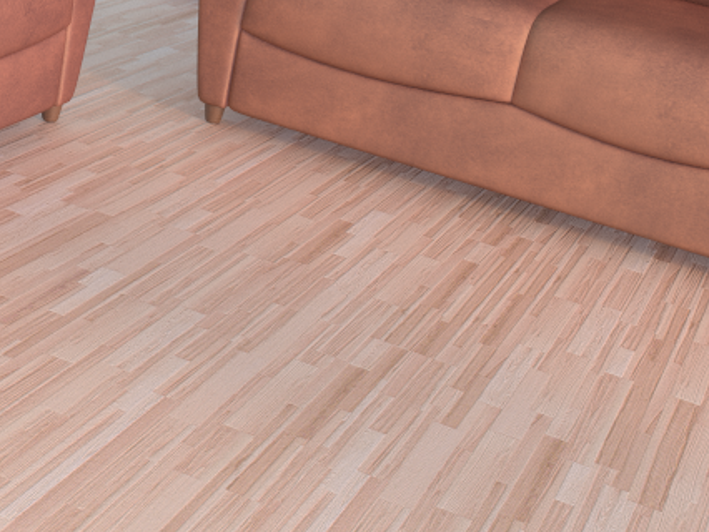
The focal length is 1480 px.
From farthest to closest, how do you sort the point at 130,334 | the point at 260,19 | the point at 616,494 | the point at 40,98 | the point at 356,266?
the point at 260,19
the point at 40,98
the point at 356,266
the point at 130,334
the point at 616,494

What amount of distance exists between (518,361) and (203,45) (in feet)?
3.96

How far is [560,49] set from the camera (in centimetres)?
307

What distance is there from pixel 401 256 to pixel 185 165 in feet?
1.79

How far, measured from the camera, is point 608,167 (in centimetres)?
311

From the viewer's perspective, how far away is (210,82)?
11.1ft

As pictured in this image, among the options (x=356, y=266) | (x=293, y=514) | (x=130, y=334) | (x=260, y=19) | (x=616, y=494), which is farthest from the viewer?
(x=260, y=19)

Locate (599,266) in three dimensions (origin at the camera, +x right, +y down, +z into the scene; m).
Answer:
(0.50, 0.00, 3.07)

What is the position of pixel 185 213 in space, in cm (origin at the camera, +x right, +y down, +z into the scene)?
(-33, -10, 288)

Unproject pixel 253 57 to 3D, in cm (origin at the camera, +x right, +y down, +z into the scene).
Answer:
(-23, -47, 332)

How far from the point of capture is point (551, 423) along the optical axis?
237cm

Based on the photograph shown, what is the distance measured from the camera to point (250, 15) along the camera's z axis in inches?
129

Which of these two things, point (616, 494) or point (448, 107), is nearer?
point (616, 494)

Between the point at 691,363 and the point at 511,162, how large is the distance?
673 mm

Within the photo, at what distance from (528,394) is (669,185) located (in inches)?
32.3

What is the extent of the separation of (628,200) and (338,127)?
65 cm

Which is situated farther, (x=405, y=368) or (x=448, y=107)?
(x=448, y=107)

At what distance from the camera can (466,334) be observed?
2.62 metres

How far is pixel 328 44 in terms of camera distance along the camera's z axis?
127 inches

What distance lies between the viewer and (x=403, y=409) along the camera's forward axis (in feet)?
7.57

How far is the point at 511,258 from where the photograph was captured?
3.01m

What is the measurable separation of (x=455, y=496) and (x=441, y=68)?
129cm

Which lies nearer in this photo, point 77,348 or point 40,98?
point 77,348
